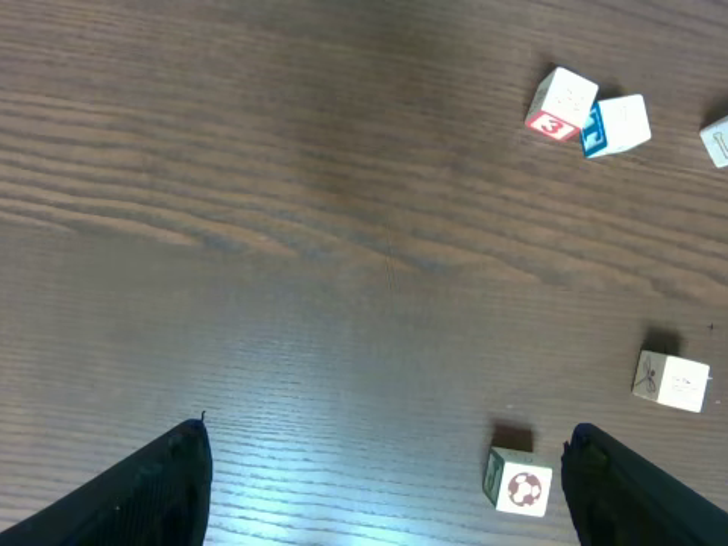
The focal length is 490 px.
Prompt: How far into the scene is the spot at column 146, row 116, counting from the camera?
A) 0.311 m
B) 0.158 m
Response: A) 0.311 m

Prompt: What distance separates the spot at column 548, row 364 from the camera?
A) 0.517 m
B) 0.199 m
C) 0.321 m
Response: C) 0.321 m

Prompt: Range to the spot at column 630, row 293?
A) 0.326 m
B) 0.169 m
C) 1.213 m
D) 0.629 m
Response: A) 0.326 m

